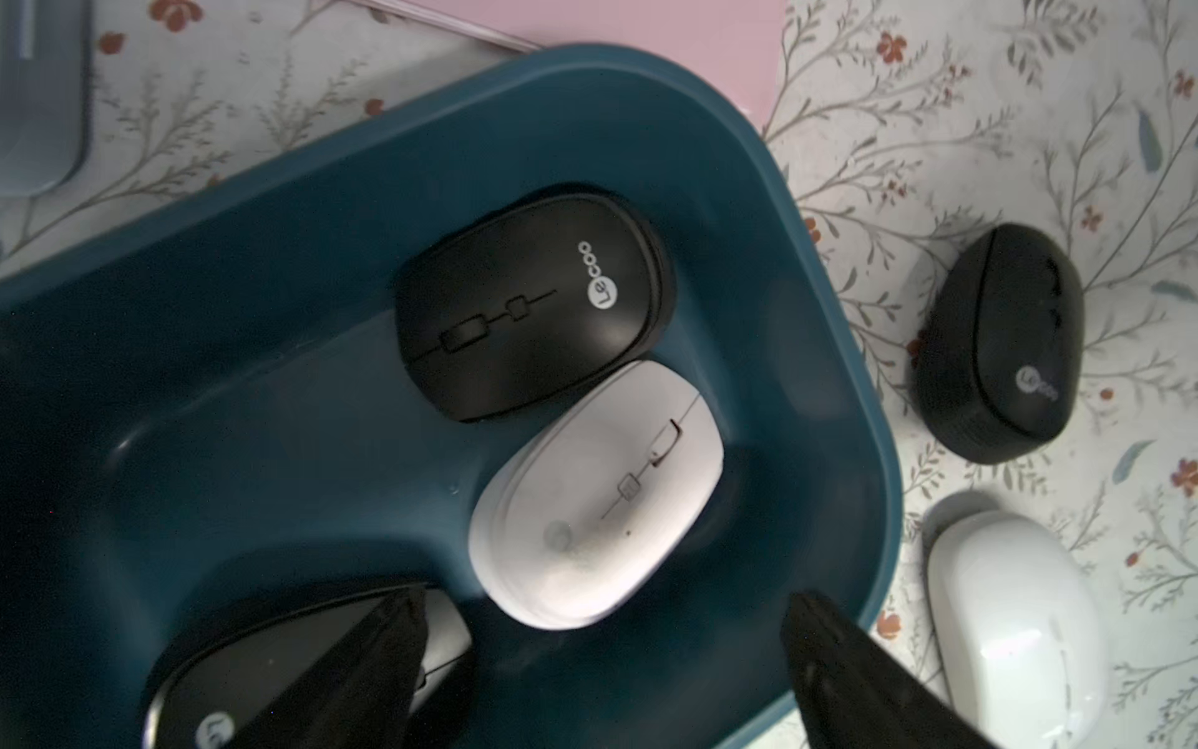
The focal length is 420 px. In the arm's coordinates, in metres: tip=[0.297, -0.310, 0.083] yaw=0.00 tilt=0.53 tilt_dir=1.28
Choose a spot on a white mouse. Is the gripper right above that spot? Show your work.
White mouse: pixel (596, 499)
Where the gripper would land: (581, 560)
Gap right in the picture ≈ 0.005 m
Gap up in the picture ≈ 0.016 m
Picture right, in the arm's axes = (cos(yaw), sin(yaw)) = (cos(0.00), sin(0.00)) = (1.000, 0.000)
Picture up, in the arm's axes = (-sin(yaw), cos(yaw)) = (0.000, 1.000)
Move = gap right × picture right + gap up × picture up = 0.005 × (1.000, 0.000) + 0.016 × (0.000, 1.000) = (0.005, 0.016) m
New position = tip + move = (0.297, -0.310) + (0.005, 0.016) = (0.302, -0.294) m
Distance to move = √(0.005² + 0.016²) = 0.017 m
Lined up (within 0.02 m)? 0.017 < 0.02, so yes
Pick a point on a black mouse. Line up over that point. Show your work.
Black mouse: pixel (531, 306)
Where the gripper would land: (581, 560)
Gap right in the picture ≈ -0.015 m
Gap up in the picture ≈ 0.071 m
Picture right, in the arm's axes = (cos(yaw), sin(yaw)) = (cos(0.00), sin(0.00)) = (1.000, 0.000)
Picture up, in the arm's axes = (-sin(yaw), cos(yaw)) = (0.000, 1.000)
Move = gap right × picture right + gap up × picture up = -0.015 × (1.000, 0.000) + 0.071 × (0.000, 1.000) = (-0.015, 0.071) m
New position = tip + move = (0.297, -0.310) + (-0.015, 0.071) = (0.282, -0.239) m
Distance to move = √((-0.015)² + 0.071²) = 0.073 m
Lined up before the move (within 0.02 m)? 0.073 ≥ 0.02, so no
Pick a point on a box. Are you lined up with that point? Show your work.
Box: pixel (843, 389)
Where the gripper would land: (581, 560)
Gap right in the picture ≈ 0.067 m
Gap up in the picture ≈ 0.047 m
Picture right, in the arm's axes = (cos(yaw), sin(yaw)) = (cos(0.00), sin(0.00)) = (1.000, 0.000)
Picture up, in the arm's axes = (-sin(yaw), cos(yaw)) = (0.000, 1.000)
Move = gap right × picture right + gap up × picture up = 0.067 × (1.000, 0.000) + 0.047 × (0.000, 1.000) = (0.067, 0.047) m
New position = tip + move = (0.297, -0.310) + (0.067, 0.047) = (0.364, -0.263) m
Distance to move = √(0.067² + 0.047²) = 0.082 m
Lined up (within 0.02 m)? 0.082 ≥ 0.02, so no
